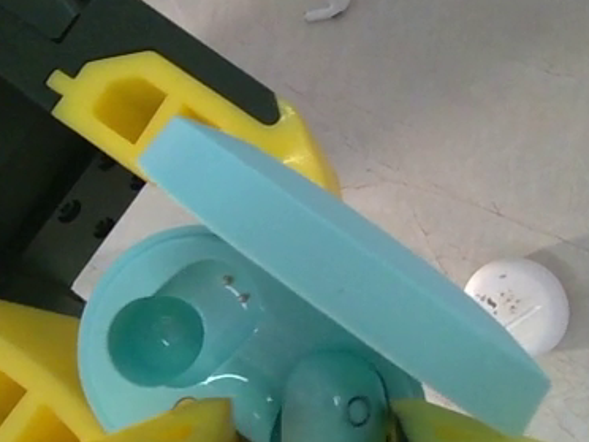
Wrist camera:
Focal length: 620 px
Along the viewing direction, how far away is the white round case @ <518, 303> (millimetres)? About 293 mm.
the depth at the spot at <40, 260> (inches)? Roughly 5.9 in from the viewpoint.
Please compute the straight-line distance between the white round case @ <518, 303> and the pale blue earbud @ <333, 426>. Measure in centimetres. I'd say 22.9 cm.
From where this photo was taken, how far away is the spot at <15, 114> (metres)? I'd estimate 0.128 m.
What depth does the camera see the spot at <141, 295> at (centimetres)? About 9.9 cm from the camera.
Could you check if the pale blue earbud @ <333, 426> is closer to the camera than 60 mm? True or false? false
